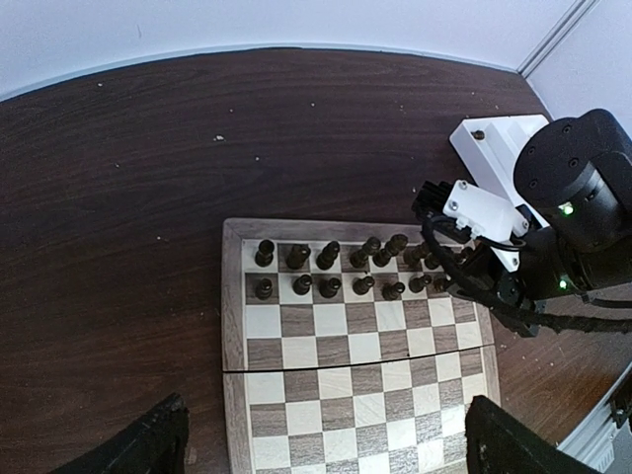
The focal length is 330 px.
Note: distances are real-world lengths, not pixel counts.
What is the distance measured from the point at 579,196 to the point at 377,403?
24.0cm

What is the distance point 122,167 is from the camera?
326mm

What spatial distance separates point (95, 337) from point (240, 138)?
0.274 meters

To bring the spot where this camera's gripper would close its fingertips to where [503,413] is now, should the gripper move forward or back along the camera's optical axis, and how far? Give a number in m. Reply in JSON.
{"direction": "back", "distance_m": 0.017}

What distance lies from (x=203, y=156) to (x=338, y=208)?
16.7cm

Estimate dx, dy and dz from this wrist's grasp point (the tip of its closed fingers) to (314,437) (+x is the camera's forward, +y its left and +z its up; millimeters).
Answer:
(163, 10, -114)

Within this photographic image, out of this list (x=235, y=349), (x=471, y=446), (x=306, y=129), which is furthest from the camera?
(x=306, y=129)

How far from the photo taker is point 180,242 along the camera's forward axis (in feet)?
1.034

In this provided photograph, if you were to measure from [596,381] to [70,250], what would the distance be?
0.754 m

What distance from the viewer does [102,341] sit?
25.9cm

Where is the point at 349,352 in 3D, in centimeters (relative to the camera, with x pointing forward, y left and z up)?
(29.3, -2.2, -9.6)

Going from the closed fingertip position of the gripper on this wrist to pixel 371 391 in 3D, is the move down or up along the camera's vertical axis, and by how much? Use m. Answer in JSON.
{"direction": "down", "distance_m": 0.080}

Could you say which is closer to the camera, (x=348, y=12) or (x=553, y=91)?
(x=348, y=12)

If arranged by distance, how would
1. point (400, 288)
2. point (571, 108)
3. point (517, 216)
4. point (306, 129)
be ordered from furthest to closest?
point (571, 108)
point (306, 129)
point (400, 288)
point (517, 216)

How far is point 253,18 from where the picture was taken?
0.419m

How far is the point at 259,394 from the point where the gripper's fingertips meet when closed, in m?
0.190

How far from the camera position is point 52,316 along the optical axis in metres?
0.251

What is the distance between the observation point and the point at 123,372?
0.255 metres

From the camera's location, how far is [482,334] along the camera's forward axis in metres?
0.335

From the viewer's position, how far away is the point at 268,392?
0.262 metres

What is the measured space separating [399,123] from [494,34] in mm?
408

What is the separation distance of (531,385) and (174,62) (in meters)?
0.672

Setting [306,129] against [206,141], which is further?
[306,129]

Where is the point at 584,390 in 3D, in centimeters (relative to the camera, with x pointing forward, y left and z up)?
(37.5, -40.4, -22.4)

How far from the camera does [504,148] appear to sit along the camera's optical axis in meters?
0.473

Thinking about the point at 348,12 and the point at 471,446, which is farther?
the point at 348,12

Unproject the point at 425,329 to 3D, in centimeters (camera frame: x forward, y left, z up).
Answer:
(32.0, -10.1, -8.4)
